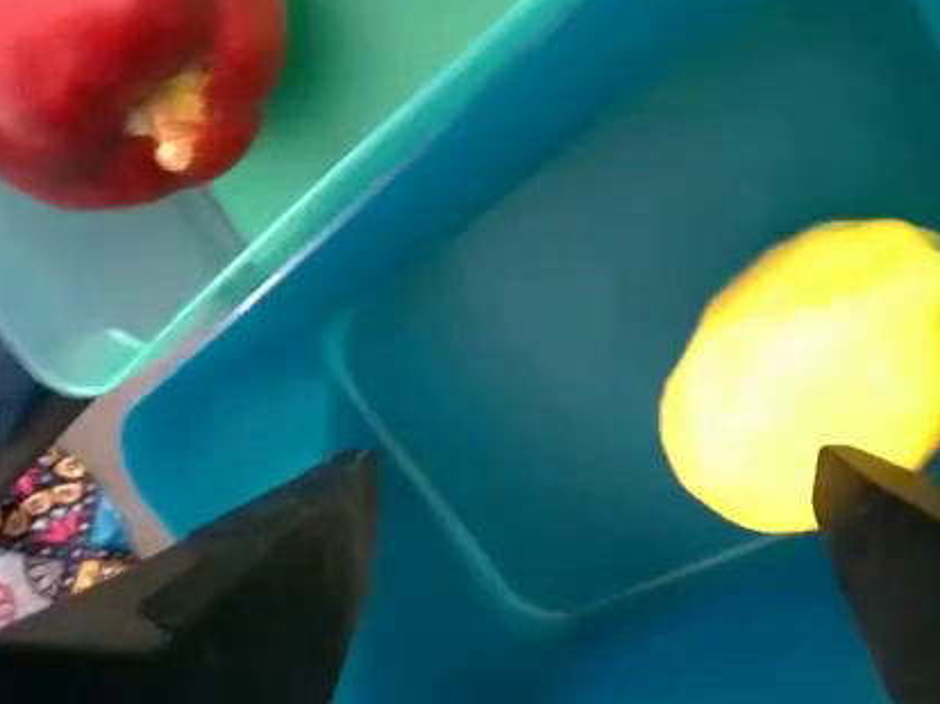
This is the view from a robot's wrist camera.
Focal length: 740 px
Which side would I find the lemon on relative to my fingers, left or right?
(A) right
(B) left
(A) right
whats the distance to the blue bin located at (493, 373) from the gripper fingers
(A) 0.360 m
(B) 0.186 m
(C) 0.096 m
(C) 0.096 m
The lemon: how far above or below the gripper axis, as the wrist camera sees it?
Up 0.008 m.
How far ahead of the fingertips is the lemon, measured along the gripper's pointing direction?
0.019 m.
